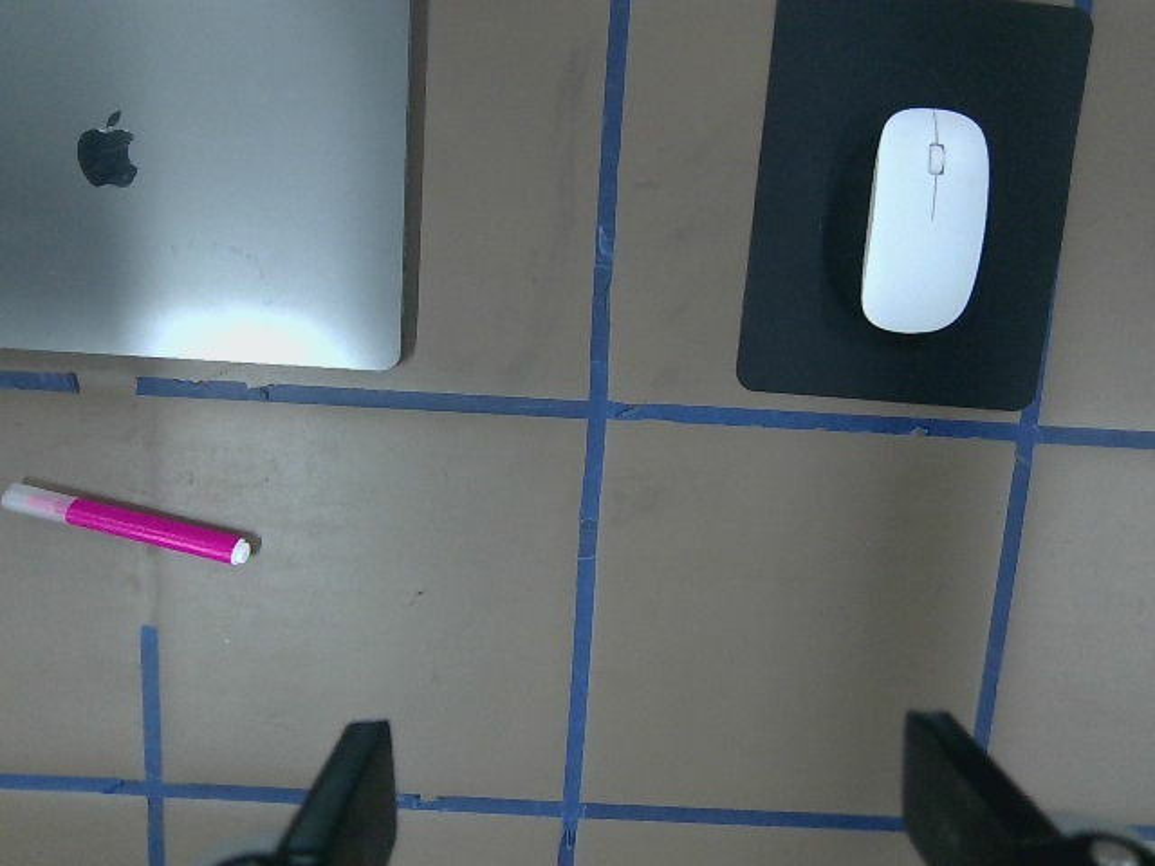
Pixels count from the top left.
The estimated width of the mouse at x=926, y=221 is 6.0 centimetres.
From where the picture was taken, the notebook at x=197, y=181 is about 43.1 centimetres away.
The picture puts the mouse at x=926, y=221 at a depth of 42.1 centimetres.
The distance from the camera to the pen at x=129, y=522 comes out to 45.9 centimetres.
